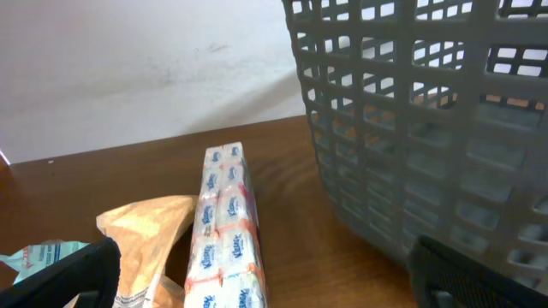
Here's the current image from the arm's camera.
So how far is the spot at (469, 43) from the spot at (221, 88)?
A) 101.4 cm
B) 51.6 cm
B)
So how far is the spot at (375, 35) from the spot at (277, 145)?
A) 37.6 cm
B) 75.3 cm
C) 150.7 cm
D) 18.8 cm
A)
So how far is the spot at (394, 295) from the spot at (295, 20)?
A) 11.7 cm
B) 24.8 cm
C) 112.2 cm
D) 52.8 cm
B)
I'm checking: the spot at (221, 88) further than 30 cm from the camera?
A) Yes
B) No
A)
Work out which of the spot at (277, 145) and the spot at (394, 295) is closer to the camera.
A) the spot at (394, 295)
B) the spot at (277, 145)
A)
